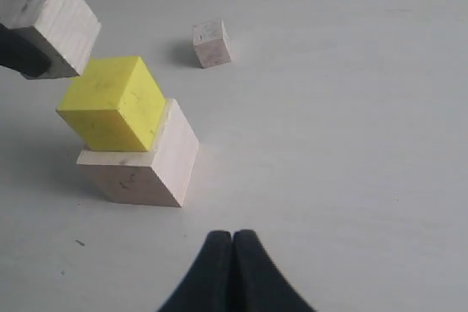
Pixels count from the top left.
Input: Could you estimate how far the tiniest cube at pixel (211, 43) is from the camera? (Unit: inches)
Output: 20.4 inches or so.
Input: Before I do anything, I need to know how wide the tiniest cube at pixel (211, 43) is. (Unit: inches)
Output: Approximately 1.7 inches.
